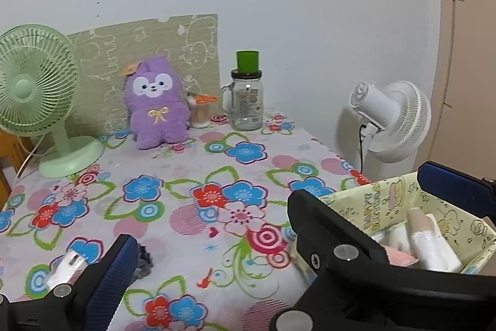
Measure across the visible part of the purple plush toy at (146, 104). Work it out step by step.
Real span ≈ 12.7 cm
Opposite edges: (127, 109), (181, 96)
Span in pixels = √((181 − 127)² + (109 − 96)²) = 56 px
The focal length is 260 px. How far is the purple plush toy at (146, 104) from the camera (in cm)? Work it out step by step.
Depth = focal length × real span ÷ span in pixels = 260 × 12.7 ÷ 56 = 59.0 cm
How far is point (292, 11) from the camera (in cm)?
63.4
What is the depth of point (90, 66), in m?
0.55
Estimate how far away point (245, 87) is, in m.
0.57
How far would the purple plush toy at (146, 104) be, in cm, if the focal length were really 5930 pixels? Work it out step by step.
Depth = focal length × real span ÷ span in pixels = 5930 × 12.7 ÷ 56 = 1344.8 cm
